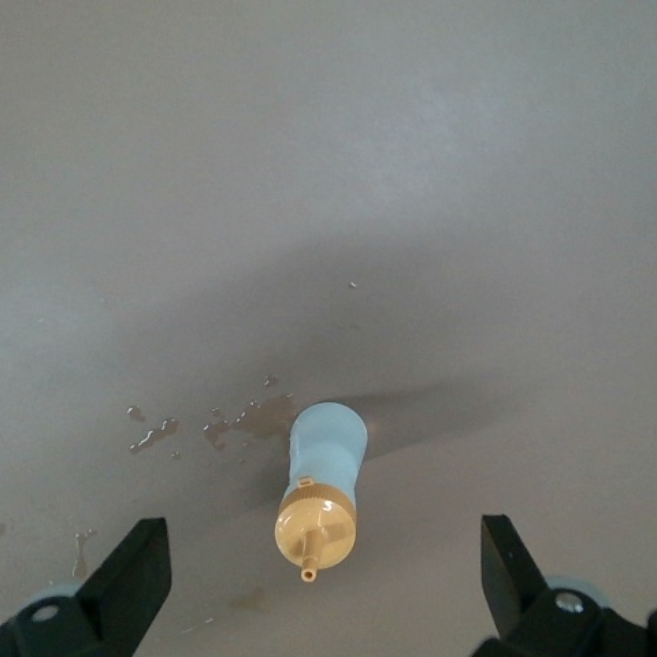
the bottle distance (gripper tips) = 18.9 cm
